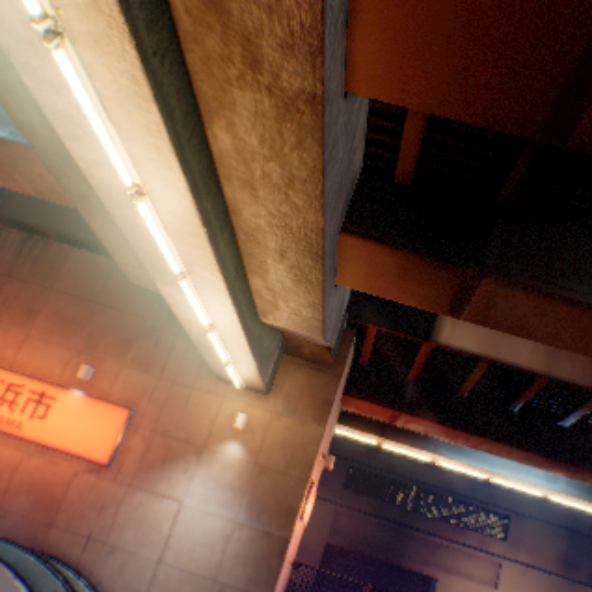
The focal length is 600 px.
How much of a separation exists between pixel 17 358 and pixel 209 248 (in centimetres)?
1148

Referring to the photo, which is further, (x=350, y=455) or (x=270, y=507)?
(x=350, y=455)

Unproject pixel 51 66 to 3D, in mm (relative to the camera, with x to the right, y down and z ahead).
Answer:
(-2252, -2118, 5811)

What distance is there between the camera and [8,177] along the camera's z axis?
12.5 m

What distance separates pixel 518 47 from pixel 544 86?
1.76ft

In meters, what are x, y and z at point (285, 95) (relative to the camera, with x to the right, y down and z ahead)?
(-0.08, -1.96, 6.00)

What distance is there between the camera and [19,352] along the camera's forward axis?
17579 mm

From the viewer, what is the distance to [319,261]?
9.19 meters

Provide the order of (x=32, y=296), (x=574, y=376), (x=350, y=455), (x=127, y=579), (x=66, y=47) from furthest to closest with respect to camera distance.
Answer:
1. (x=350, y=455)
2. (x=32, y=296)
3. (x=574, y=376)
4. (x=127, y=579)
5. (x=66, y=47)

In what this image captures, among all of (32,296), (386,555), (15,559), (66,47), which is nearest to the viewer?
(66,47)

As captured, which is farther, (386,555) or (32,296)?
(386,555)

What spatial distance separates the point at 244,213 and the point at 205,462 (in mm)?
9582

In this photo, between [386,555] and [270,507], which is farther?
[386,555]

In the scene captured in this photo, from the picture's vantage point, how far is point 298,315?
11.7 m

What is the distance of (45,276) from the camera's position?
1849 centimetres

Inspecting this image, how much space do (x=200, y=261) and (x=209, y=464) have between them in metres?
8.68

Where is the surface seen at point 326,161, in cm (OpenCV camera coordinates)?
(37, -154, 693)

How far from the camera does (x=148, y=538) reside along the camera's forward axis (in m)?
15.4

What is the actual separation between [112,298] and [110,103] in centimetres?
1274

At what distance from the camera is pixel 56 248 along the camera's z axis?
61.8 ft

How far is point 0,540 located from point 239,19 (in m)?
12.6

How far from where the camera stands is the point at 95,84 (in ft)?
19.1

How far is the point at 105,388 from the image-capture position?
55.9 ft
